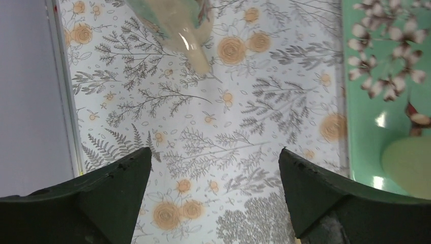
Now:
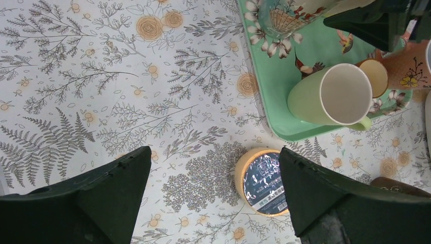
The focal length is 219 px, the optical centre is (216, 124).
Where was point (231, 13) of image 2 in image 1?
[330, 39]
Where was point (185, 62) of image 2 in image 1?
[264, 93]
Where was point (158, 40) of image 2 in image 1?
[238, 66]
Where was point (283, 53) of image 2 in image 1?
[391, 95]
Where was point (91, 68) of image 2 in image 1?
[167, 89]
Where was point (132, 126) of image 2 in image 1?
[197, 154]
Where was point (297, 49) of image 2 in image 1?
[413, 91]
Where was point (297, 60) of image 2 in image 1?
[408, 106]
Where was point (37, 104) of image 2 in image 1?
[117, 119]
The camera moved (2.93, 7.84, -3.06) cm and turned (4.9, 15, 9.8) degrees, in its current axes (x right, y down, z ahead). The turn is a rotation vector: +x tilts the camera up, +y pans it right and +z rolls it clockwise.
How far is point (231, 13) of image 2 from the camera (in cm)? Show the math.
In image 1: (330, 39)
Lens distortion: small
Without the rotation = (330, 39) rotated by (-4.9, -15, -9.8) degrees = (250, 55)
Disparity in y = 55 - 13 = 42 px
Pixels from centre = 55 - 124 = -69 px
Depth = (focal length × move down - pixels from centre × move ahead) / disparity = (219 × 7.84 - (-69) × (-3.06)) / 42 = (1716.96 - 211.14) / 42 = 1505.82 / 42 = 35.9 cm
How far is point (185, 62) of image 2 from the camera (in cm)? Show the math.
In image 1: (264, 93)
Lens distortion: small
Without the rotation = (264, 93) rotated by (-4.9, -15, -9.8) degrees = (202, 110)
Disparity in y = 110 - 62 = 48 px
Pixels from centre = 110 - 124 = -14 px
Depth = (focal length × move down - pixels from centre × move ahead) / disparity = (219 × 7.84 - (-14) × (-3.06)) / 48 = (1716.96 - 42.84) / 48 = 1674.12 / 48 = 34.9 cm
